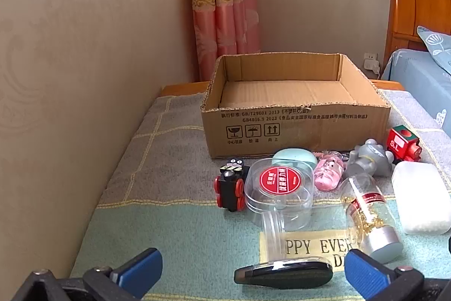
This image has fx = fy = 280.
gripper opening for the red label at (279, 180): 4.4 cm
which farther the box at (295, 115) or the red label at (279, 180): The box
